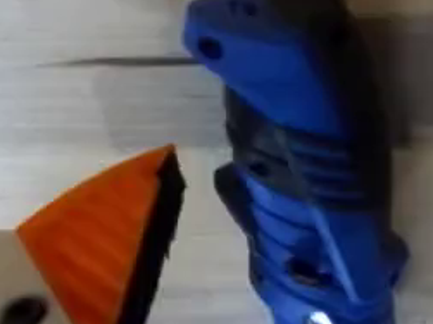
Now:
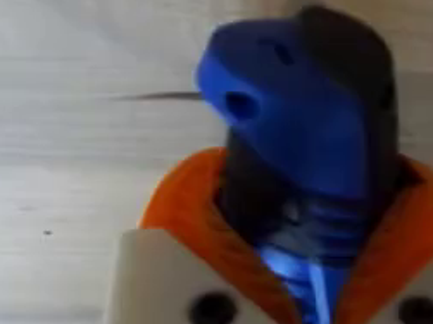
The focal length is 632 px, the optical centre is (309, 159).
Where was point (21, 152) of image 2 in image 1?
out of view
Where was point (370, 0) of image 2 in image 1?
out of view
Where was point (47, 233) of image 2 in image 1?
out of view
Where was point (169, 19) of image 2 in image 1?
out of view
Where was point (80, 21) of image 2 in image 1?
out of view
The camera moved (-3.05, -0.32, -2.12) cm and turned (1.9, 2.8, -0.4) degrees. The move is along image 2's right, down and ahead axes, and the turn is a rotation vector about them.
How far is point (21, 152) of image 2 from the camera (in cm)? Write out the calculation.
Match in image 1: out of view, so can't triangulate
Estimated depth: about 24.2 cm
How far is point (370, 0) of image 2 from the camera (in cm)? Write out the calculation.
Match in image 1: out of view, so can't triangulate
Estimated depth: about 21.8 cm
